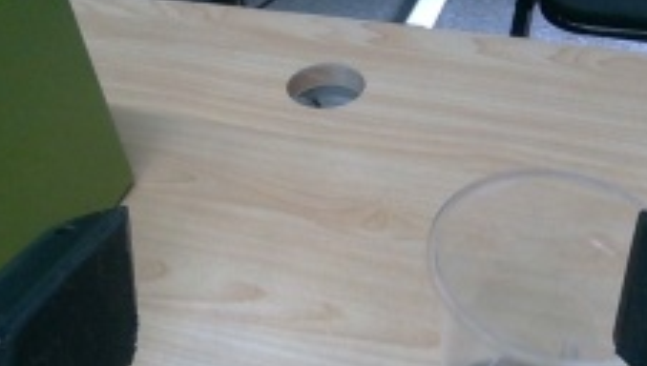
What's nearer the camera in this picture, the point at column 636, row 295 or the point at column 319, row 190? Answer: point at column 636, row 295
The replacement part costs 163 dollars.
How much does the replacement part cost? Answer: The replacement part costs 163 dollars.
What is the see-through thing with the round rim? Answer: A clear plastic container
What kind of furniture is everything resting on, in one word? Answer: Table
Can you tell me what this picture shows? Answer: A gripper's two dark fingers reach over a light wood-grain desk with a clear round container on the right, a green object on the left and a round hole near the back.
